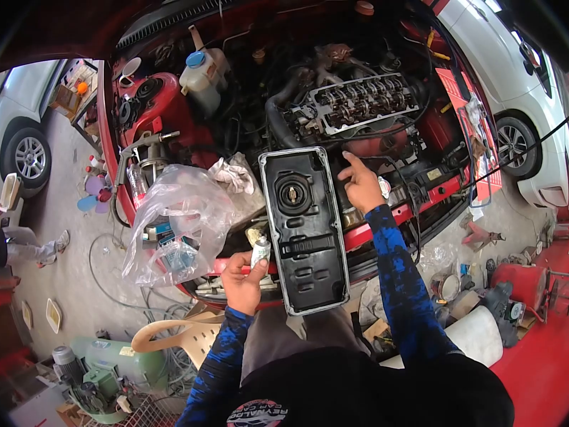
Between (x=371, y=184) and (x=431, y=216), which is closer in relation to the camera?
(x=371, y=184)

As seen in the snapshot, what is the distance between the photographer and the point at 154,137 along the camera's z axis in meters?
0.484

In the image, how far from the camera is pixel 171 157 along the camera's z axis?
0.564 meters

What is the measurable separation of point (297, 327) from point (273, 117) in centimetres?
117.1

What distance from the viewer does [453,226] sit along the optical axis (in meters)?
1.328

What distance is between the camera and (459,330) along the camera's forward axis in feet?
2.887

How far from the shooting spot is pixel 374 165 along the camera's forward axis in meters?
0.727

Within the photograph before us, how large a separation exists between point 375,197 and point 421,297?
0.707ft

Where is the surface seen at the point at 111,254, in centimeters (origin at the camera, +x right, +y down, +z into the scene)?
(-127.4, 27.5, 121.7)

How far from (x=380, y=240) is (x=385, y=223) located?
0.113 feet

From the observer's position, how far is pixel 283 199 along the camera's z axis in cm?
56.0

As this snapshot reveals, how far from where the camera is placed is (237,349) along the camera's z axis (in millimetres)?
342

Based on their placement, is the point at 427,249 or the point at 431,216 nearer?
the point at 431,216

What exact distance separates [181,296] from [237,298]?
3.553ft

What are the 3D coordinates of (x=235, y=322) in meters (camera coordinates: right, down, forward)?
(-0.090, 0.197, 0.356)

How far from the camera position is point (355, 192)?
423mm

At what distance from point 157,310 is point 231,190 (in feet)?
3.944

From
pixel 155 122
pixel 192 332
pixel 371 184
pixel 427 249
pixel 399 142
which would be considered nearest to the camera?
pixel 371 184

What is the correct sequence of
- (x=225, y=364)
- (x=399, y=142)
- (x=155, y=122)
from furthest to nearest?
(x=399, y=142)
(x=155, y=122)
(x=225, y=364)

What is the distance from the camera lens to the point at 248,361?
0.507 meters

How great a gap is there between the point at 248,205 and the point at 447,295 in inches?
60.08

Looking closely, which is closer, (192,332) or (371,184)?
(371,184)

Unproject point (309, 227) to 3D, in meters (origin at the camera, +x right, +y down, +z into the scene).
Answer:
(0.062, 0.035, 0.540)
